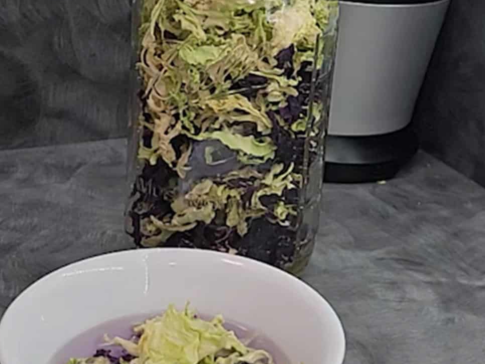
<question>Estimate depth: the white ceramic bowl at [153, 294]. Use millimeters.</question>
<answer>803 millimeters.</answer>
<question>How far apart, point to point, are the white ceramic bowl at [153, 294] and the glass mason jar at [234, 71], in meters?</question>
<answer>0.131 meters.</answer>
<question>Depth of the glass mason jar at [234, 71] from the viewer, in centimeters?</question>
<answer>83.1 centimeters.</answer>
